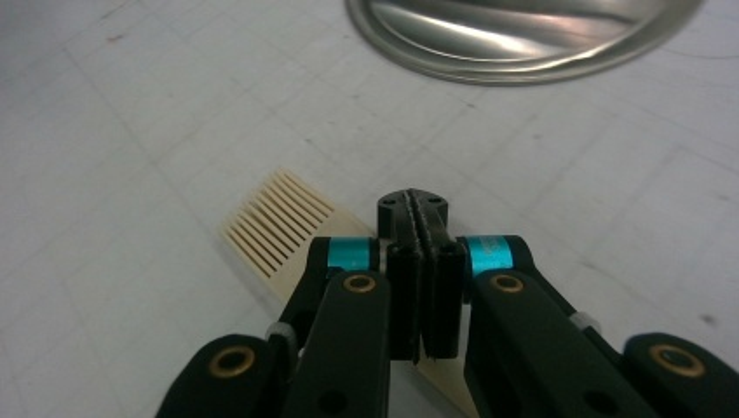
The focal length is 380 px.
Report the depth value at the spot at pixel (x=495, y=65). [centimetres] 13.5 cm
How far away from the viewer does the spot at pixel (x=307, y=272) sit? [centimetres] 7.8 cm
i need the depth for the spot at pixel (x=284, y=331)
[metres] 0.065 m
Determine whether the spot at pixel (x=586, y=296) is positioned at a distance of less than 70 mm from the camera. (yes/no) No
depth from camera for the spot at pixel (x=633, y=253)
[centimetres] 10.0 cm
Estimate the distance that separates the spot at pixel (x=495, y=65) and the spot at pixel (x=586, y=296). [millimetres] 84 mm
